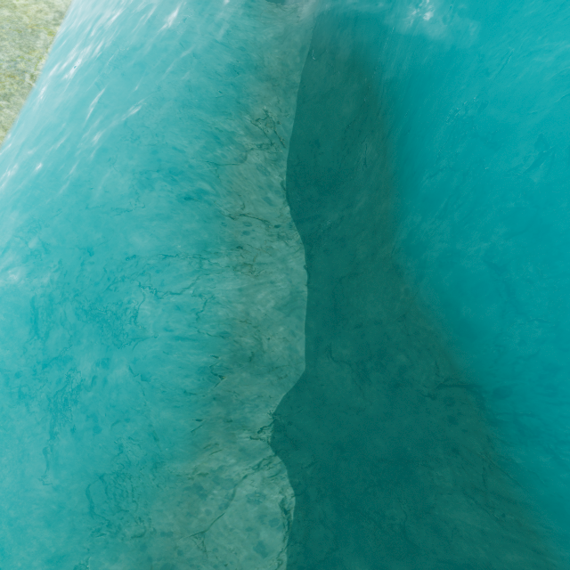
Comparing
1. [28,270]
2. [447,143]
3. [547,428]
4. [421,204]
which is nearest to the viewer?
[547,428]

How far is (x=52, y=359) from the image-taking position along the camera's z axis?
764 cm

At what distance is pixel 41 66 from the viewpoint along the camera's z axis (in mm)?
9086

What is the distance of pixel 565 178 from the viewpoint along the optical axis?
3467 millimetres

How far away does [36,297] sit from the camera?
8.08 m

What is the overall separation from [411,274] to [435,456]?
16.0 ft

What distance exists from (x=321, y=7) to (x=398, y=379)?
13069 millimetres

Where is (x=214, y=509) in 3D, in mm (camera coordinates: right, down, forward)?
(-1897, 6026, 7637)

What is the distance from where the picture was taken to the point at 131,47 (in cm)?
973

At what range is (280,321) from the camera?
29.6ft

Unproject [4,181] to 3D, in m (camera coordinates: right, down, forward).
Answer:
(-8.28, -3.07, 8.43)

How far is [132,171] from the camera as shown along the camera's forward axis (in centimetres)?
883

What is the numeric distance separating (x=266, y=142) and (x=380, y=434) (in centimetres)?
1104

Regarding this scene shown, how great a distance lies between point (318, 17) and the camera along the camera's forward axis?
34.6 ft

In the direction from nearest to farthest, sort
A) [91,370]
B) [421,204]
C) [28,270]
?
[421,204]
[91,370]
[28,270]

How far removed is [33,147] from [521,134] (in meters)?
12.1

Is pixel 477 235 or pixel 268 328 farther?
pixel 268 328

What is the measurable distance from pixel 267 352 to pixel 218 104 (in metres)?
8.85

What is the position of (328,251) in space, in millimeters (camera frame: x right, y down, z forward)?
(1428, -1104, 9422)

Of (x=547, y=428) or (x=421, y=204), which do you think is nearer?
(x=547, y=428)

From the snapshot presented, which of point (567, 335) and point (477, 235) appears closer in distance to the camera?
point (567, 335)

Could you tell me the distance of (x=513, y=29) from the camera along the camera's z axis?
4062 millimetres

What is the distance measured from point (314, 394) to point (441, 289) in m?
5.45
